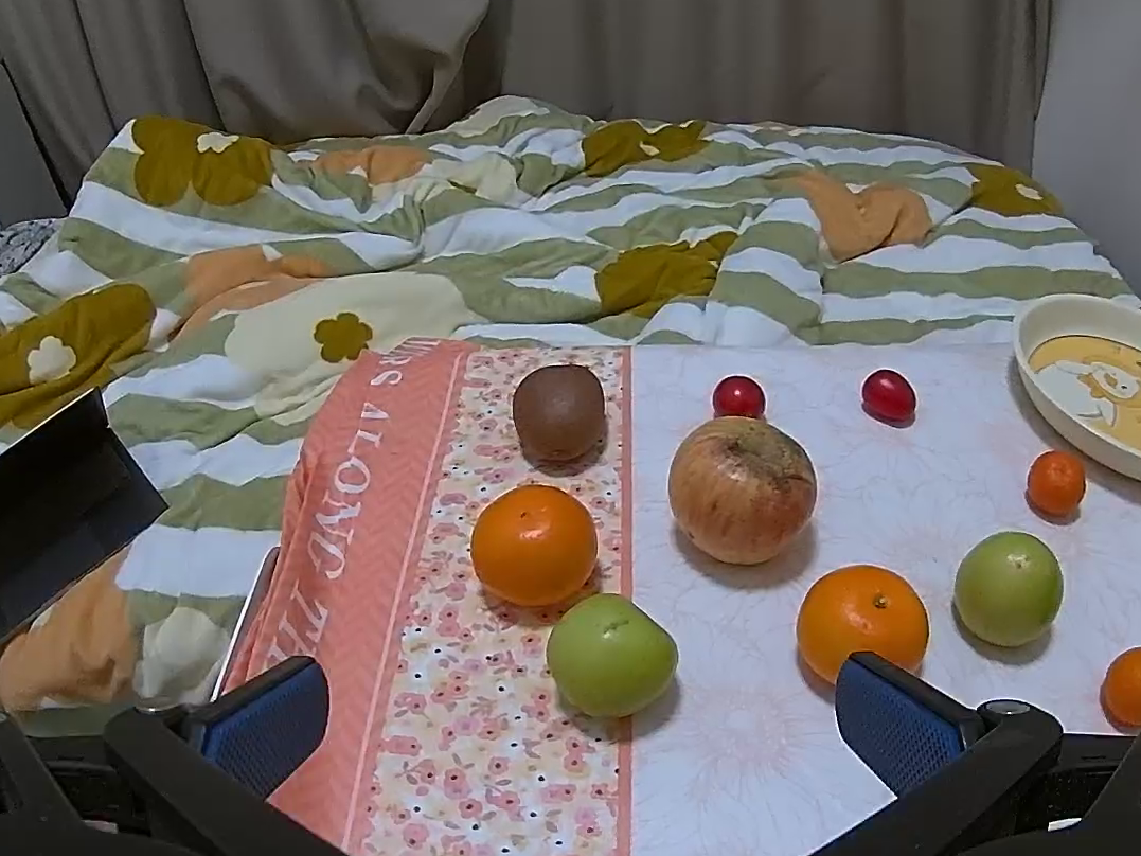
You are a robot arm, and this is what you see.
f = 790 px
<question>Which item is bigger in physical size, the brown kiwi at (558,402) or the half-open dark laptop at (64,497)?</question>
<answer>the half-open dark laptop</answer>
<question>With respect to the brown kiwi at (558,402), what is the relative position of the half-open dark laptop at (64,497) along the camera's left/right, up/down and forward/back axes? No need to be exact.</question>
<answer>55 centimetres to the left; 6 centimetres down; 29 centimetres forward</answer>
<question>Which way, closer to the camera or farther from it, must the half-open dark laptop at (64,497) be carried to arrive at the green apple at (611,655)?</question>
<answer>closer</answer>
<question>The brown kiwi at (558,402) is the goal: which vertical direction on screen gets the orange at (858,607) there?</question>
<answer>up</answer>
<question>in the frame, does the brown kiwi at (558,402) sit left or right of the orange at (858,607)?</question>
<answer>left</answer>
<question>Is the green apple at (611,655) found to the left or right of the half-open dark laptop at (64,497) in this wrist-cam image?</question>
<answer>right</answer>
